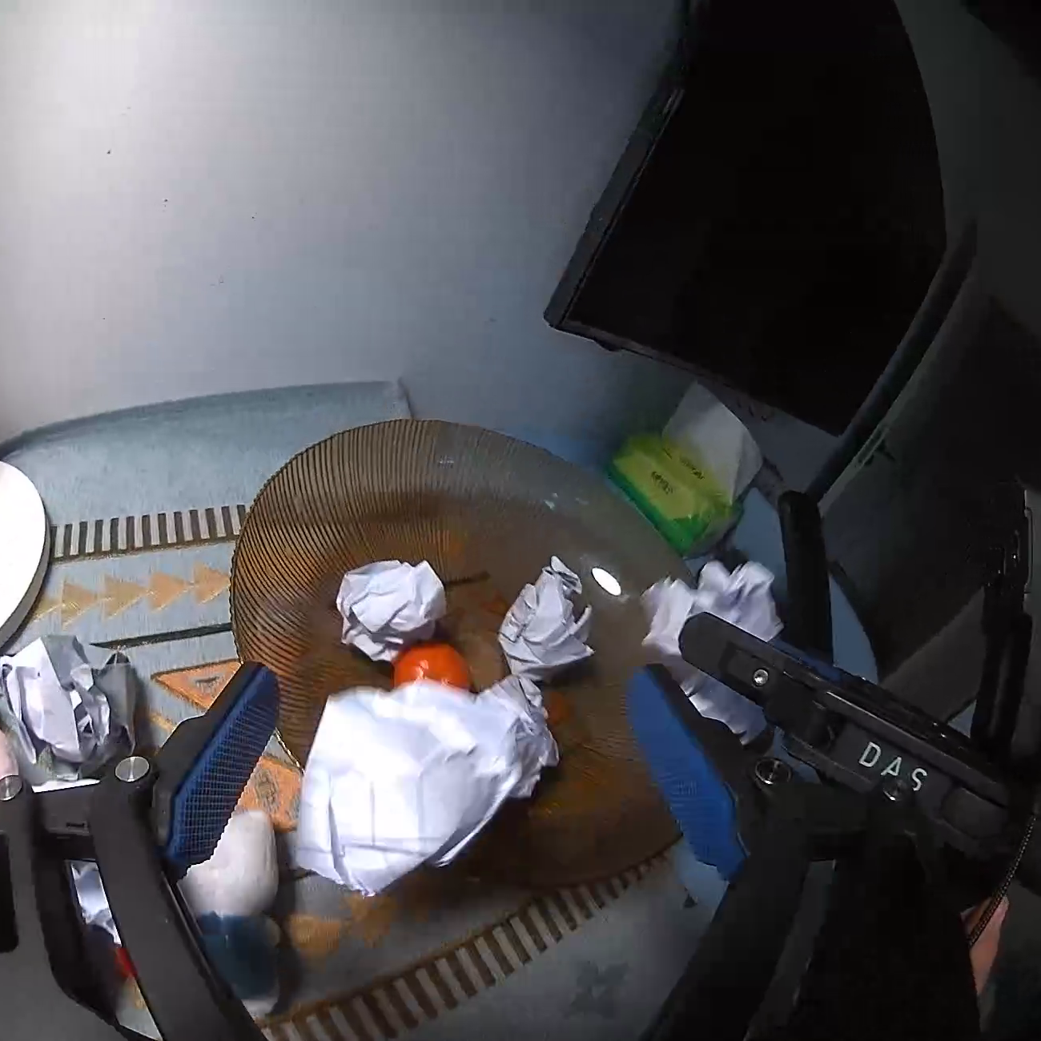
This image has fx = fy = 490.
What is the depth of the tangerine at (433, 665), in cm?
23.8
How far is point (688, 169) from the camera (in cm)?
20.8
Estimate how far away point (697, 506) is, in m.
0.46
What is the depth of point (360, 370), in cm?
36.6
